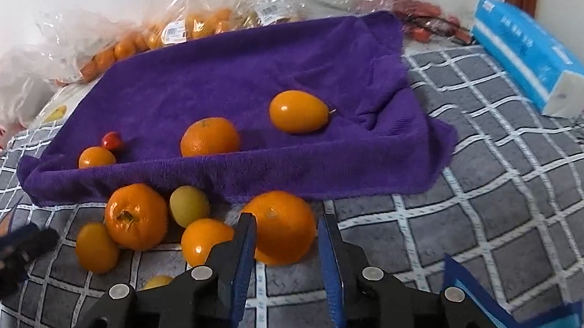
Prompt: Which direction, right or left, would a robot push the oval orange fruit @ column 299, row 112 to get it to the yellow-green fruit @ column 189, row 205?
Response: Left.

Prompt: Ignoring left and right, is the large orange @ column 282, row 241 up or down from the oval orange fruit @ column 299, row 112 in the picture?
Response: Down.

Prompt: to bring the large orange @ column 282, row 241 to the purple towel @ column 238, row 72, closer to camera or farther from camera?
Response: Farther.

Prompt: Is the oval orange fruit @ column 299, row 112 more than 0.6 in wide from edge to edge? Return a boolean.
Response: True

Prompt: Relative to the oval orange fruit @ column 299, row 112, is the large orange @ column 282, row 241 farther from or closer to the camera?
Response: Closer.

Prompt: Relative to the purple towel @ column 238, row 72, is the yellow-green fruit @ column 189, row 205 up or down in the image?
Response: Down.

